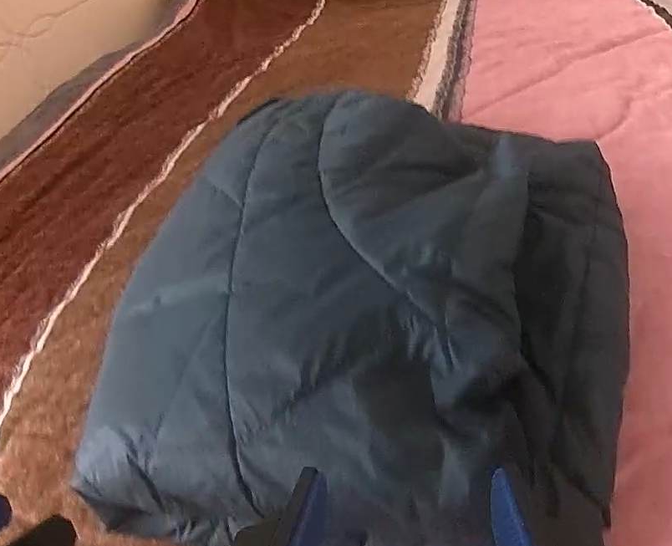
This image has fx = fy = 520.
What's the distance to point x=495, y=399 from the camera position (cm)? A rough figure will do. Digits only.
18

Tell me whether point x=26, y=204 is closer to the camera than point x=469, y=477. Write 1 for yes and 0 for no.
0

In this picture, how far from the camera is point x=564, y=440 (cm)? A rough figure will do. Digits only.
18

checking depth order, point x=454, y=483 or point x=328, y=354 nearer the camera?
point x=454, y=483

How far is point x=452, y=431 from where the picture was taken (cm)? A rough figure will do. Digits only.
17

